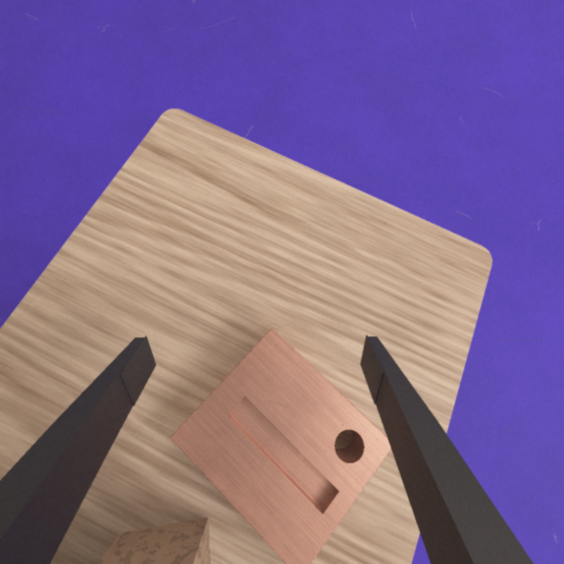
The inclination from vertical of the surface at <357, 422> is 90°.
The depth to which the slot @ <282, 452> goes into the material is 0.5 cm.
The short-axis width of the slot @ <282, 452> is 1.3 cm.
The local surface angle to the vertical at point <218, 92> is 90°.
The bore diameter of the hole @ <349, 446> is 1.6 cm.
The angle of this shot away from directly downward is 14°.
